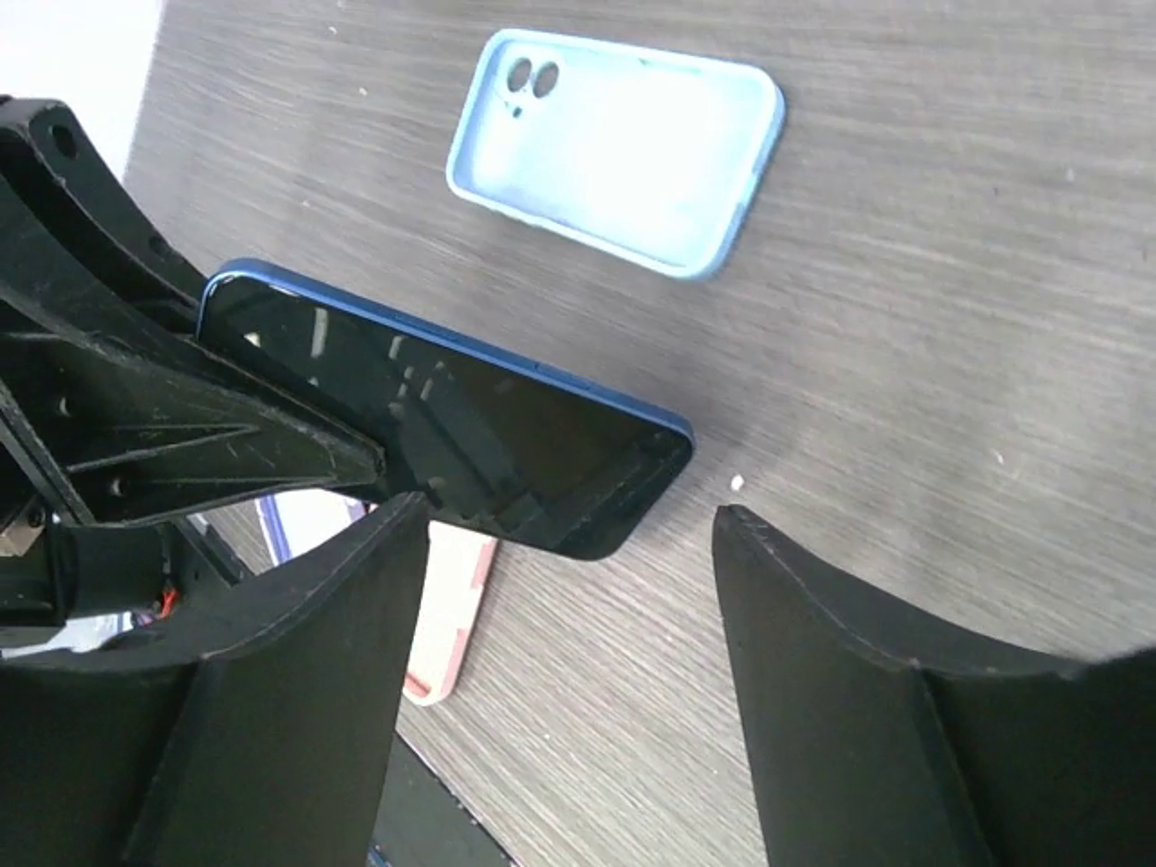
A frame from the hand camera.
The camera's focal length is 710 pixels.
Is a finger opening of 10 cm wide enough for the light blue case at <636, 161>?
Answer:
yes
Where is the light blue case at <636, 161> vertically in the frame compared to the phone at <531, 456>, up or down?
Answer:
up
